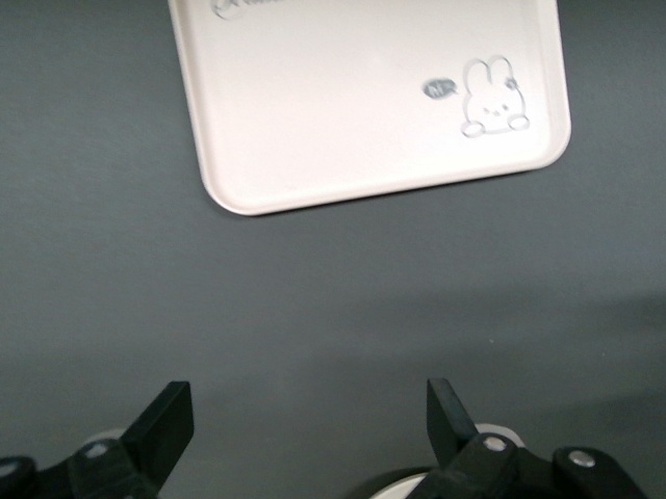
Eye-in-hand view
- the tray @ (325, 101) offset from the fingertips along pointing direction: 7.2 inches
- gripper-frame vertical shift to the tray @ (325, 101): up 6.8 inches
